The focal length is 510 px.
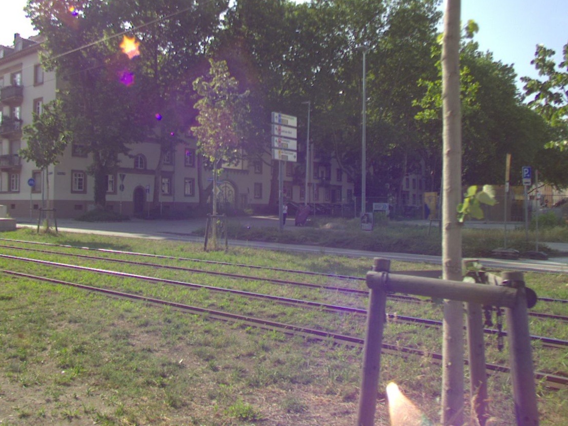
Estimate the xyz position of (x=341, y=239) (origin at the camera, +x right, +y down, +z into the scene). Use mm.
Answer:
(2285, 1045, 21575)

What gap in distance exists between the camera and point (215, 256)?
13.6 meters

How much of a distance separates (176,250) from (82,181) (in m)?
31.6

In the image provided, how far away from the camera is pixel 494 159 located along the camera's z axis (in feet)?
240

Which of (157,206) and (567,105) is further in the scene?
(157,206)

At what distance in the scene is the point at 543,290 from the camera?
31.2 ft

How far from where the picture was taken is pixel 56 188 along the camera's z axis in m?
41.2

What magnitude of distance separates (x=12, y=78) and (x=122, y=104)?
1942 cm

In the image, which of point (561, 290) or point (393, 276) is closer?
point (561, 290)

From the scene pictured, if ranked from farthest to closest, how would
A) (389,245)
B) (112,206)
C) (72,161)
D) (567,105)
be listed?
(112,206) > (72,161) > (389,245) > (567,105)

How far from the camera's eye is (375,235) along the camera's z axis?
2153 cm

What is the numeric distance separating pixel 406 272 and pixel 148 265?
19.7 feet

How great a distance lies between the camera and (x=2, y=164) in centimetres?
4618

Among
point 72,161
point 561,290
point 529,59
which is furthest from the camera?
point 72,161

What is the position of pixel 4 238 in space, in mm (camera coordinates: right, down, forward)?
(-11260, 1040, 19284)

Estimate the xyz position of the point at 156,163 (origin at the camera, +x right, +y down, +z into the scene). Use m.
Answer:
(-13.09, -4.86, 50.75)

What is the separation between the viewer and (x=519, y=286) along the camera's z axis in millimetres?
9910

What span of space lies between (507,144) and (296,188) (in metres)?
29.0

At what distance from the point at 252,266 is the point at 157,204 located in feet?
109

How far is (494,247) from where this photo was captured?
62.7 ft

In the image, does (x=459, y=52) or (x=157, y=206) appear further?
(x=157, y=206)

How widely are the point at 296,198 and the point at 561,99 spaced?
203 ft

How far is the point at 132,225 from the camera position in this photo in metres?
34.7
